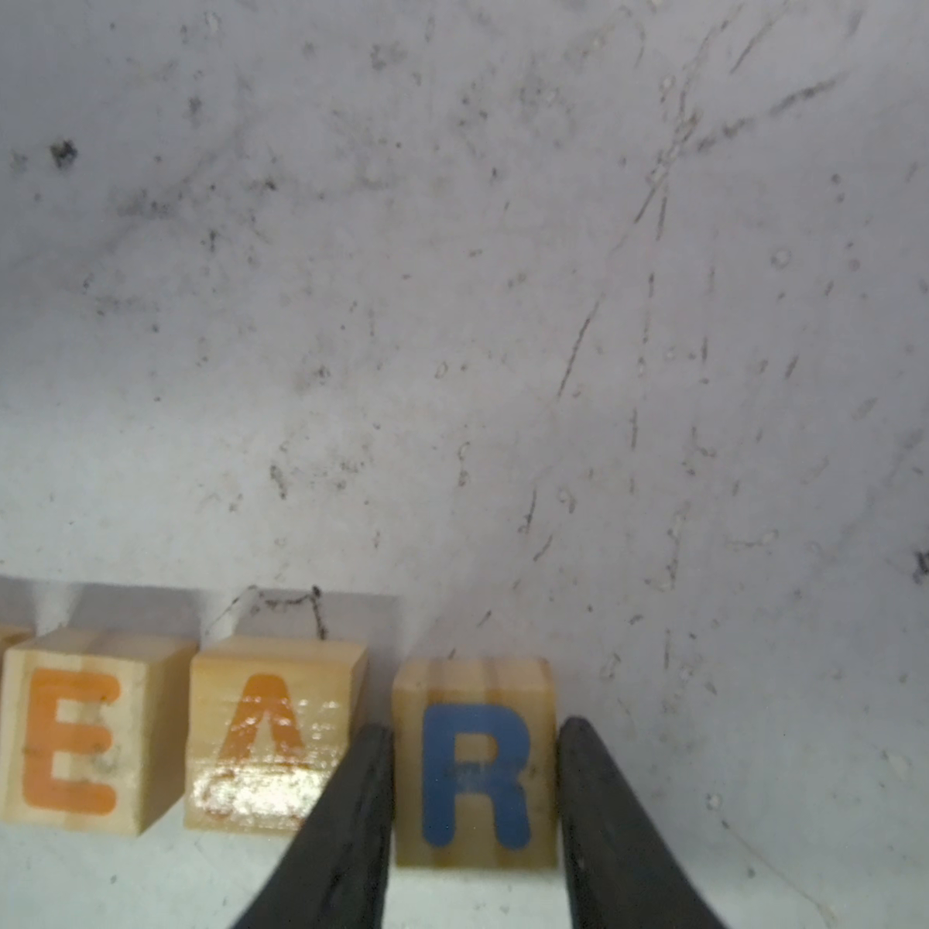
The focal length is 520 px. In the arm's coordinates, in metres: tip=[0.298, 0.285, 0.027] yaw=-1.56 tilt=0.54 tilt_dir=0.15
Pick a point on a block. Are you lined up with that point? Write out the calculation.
Block: pixel (269, 740)
Going straight down, the gripper lands at: (472, 752)
Error right in the image ≈ -0.037 m
Error up in the image ≈ 0.002 m
Image right, in the arm's axes = (cos(yaw), sin(yaw)) = (cos(-1.56), sin(-1.56)) = (0.011, -1.000)
Image up, in the arm's axes = (-sin(yaw), cos(yaw)) = (1.000, 0.011)
Move = error right × image right + error up × image up = -0.037 × (0.011, -1.000) + 0.002 × (1.000, 0.011) = (0.002, 0.037) m
New position = tip + move = (0.298, 0.285) + (0.002, 0.037) = (0.300, 0.322) m
Length of the move = √(0.002² + 0.037²) = 0.037 m
Lined up (within 0.02 m)? 0.037 ≥ 0.02, so no
